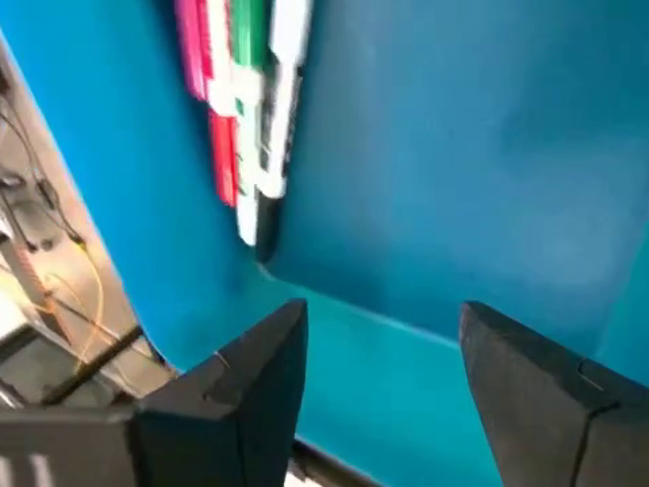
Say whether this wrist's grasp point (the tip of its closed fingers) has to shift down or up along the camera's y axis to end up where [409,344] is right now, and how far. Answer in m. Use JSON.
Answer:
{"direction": "down", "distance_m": 0.024}

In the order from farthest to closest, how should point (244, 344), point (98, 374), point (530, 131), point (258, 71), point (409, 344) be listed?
point (98, 374)
point (409, 344)
point (258, 71)
point (530, 131)
point (244, 344)

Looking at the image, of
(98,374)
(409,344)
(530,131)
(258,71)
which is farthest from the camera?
(98,374)

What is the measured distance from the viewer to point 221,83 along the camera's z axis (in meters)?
0.162

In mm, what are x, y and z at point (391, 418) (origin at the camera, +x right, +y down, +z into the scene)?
(26, 68, 168)

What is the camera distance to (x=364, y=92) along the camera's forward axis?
0.481 feet

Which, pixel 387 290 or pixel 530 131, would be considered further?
pixel 387 290

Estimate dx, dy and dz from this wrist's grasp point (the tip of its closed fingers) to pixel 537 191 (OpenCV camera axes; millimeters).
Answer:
(48, -36, 21)

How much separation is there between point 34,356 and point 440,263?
3.752 m

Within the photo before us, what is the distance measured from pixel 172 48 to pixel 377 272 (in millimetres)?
120

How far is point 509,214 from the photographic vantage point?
0.457ft

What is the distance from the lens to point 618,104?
0.348 ft

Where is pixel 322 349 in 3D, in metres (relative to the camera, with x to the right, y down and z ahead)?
(-0.001, 0.048, 0.199)

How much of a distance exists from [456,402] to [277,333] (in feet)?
0.362

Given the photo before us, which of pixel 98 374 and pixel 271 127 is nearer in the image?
pixel 271 127

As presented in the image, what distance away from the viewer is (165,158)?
0.179m

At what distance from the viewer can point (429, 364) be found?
181 millimetres

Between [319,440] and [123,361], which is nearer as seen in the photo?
[319,440]

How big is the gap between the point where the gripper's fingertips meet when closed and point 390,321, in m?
0.094

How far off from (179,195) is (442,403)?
0.448 ft

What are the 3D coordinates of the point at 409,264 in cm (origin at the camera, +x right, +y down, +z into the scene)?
(3.4, 0.9, 17.6)

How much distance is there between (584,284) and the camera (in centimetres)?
13.6

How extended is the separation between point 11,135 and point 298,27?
250.1cm

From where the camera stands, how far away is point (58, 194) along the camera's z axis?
212.0cm

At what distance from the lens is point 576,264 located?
135 mm

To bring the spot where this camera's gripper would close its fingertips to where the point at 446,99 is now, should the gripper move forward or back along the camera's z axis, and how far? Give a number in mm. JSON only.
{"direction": "forward", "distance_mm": 23}

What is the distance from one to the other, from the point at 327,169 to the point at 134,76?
7.7 cm
